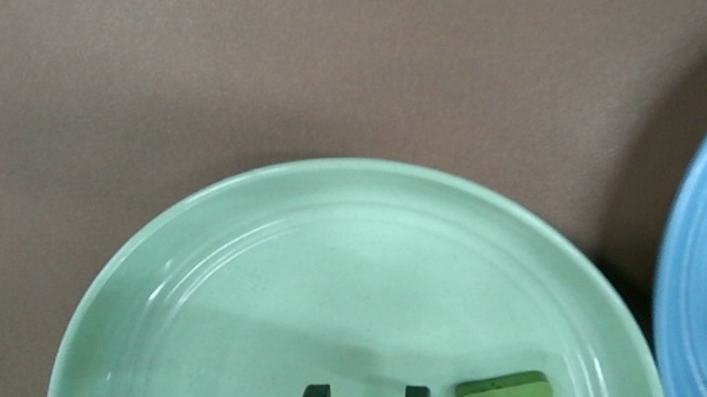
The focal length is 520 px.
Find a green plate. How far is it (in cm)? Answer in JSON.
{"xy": [365, 276], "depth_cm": 17.7}
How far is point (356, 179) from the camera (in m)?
0.15
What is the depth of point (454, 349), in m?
0.18
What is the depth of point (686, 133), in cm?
16.8
